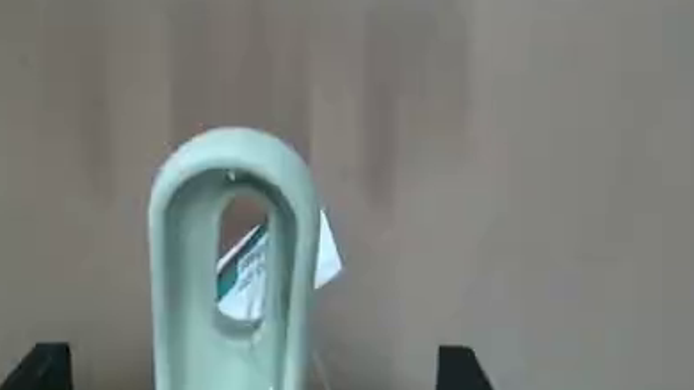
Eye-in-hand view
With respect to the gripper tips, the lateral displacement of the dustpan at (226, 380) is 0.007m left.
